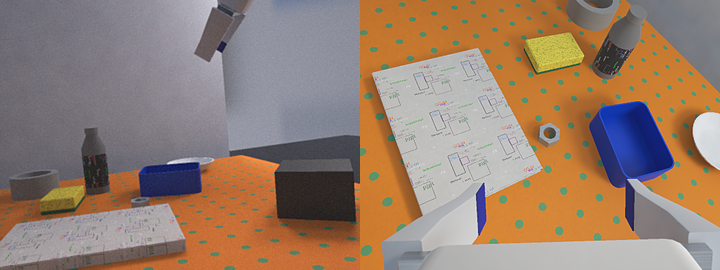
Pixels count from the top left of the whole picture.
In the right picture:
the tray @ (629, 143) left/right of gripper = right
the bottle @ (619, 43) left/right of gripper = right
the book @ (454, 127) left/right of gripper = left
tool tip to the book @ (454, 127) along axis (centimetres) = 25.5
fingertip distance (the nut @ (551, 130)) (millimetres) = 296
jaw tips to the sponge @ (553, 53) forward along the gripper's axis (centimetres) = 37.0
